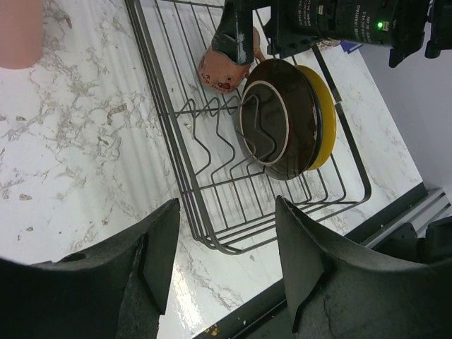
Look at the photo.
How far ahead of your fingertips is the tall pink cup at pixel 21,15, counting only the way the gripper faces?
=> Around 0.191 m forward.
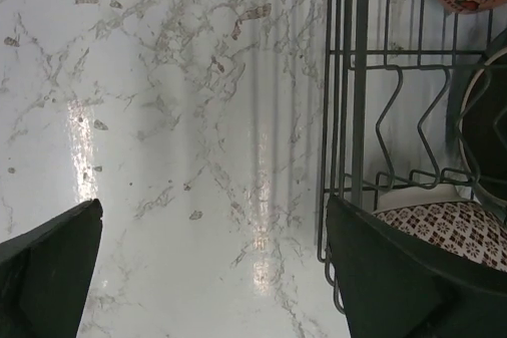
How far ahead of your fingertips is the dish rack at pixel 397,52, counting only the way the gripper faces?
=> Around 0.193 m forward.
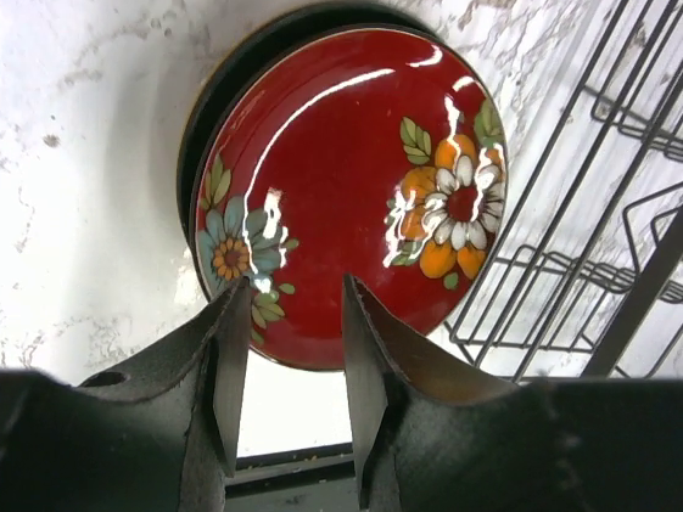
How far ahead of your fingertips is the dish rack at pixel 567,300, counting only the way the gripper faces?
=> Around 0.120 m forward.
